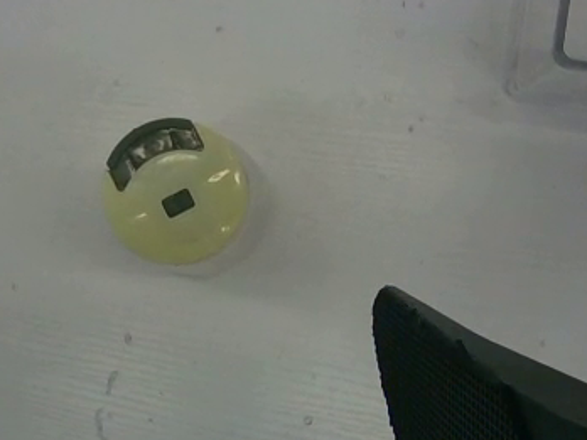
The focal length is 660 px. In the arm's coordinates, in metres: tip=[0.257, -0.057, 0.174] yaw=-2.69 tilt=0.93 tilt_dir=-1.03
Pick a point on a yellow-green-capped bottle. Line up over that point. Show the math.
Yellow-green-capped bottle: pixel (177, 198)
Where the gripper would land: (218, 308)
Offset right in the image ≈ -0.005 m
Offset up in the image ≈ 0.038 m
Image right, in the arm's axes = (cos(yaw), sin(yaw)) = (cos(-2.69), sin(-2.69)) = (-0.900, -0.436)
Image up, in the arm's axes = (-sin(yaw), cos(yaw)) = (0.436, -0.900)
Move = offset right × image right + offset up × image up = -0.005 × (-0.900, -0.436) + 0.038 × (0.436, -0.900) = (0.021, -0.032) m
Target = tip + move = (0.257, -0.057) + (0.021, -0.032) = (0.278, -0.089) m
Distance to move = √(0.021² + (-0.032)²) = 0.038 m
Lined up to begin with (within 0.02 m)? 0.038 ≥ 0.02, so no
